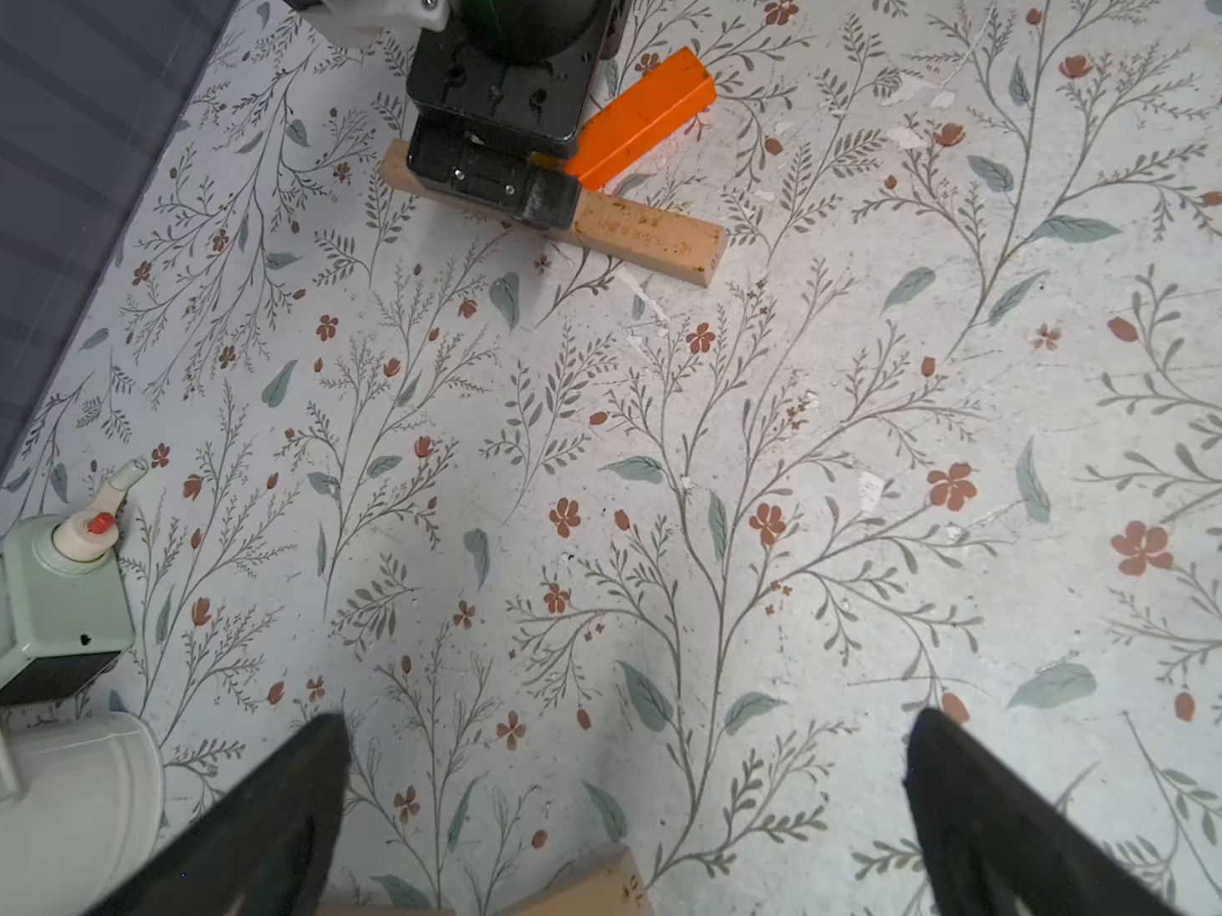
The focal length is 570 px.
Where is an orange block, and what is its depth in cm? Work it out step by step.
Position in the image: (659, 103)
Edges: (617, 96), (655, 145)
Apparent span = √((655 - 617)² + (145 - 96)²) = 62 px
Actual span ≈ 3.3 cm
Depth = focal length · actual span / apparent span = 570 · 3.3 / 62 = 30.3 cm
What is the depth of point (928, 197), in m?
0.256
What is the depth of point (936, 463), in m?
0.230
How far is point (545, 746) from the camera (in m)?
0.250
